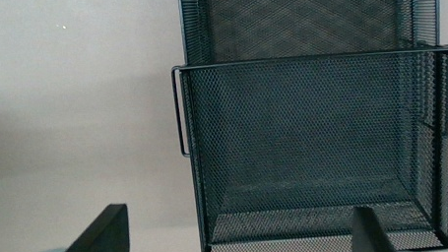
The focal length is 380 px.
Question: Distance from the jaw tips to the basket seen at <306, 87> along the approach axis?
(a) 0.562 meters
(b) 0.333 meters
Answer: (b) 0.333 meters

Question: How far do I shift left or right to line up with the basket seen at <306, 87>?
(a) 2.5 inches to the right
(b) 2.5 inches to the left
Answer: (a) 2.5 inches to the right

